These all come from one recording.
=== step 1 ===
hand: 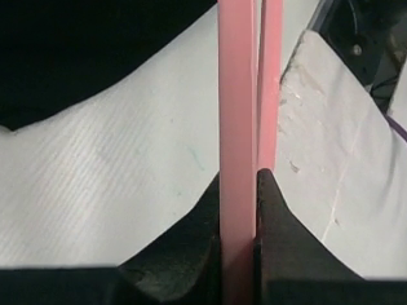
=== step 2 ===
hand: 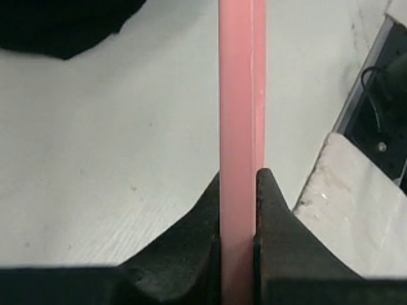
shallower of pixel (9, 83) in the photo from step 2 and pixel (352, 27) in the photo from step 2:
pixel (9, 83) in the photo from step 2
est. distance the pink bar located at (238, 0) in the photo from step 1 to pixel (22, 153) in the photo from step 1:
20.6 centimeters
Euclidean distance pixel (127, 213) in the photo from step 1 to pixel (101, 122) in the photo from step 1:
5.4 centimeters
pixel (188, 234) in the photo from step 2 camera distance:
9.7 centimeters
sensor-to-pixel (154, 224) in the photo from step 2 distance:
35.4 centimeters
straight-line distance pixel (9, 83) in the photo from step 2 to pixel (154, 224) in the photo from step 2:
13.2 centimeters
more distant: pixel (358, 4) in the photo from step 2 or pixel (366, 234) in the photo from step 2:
pixel (358, 4) in the photo from step 2
